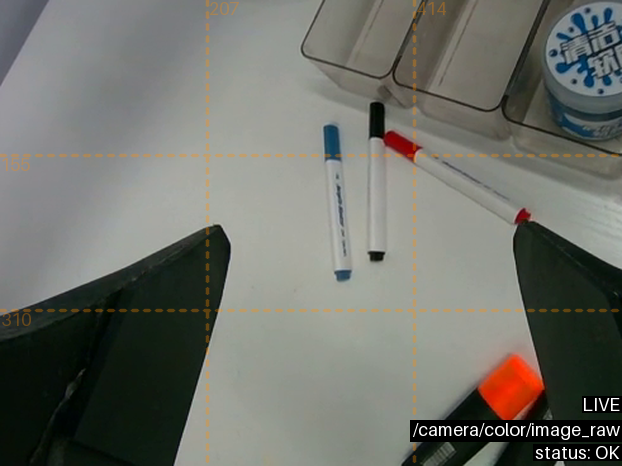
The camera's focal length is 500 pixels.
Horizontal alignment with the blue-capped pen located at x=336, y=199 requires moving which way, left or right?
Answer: left
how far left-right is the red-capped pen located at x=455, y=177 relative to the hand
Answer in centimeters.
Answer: right: 5.4
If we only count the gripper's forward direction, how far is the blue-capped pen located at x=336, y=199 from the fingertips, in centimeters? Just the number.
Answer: 14.9
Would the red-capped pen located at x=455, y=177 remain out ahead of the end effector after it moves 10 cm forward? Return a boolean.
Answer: true
